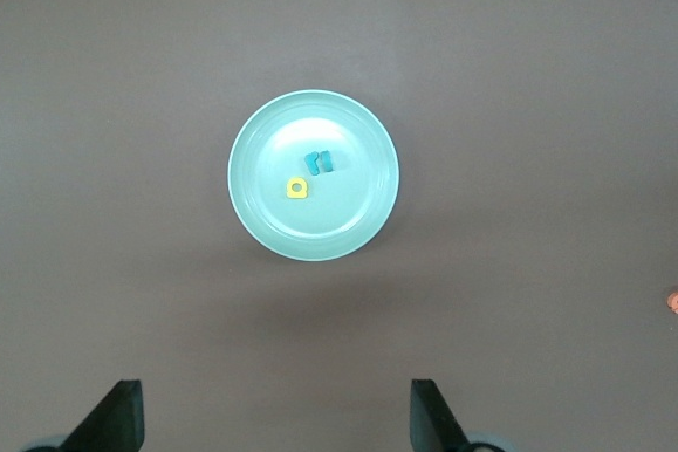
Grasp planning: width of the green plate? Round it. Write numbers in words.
Twenty centimetres
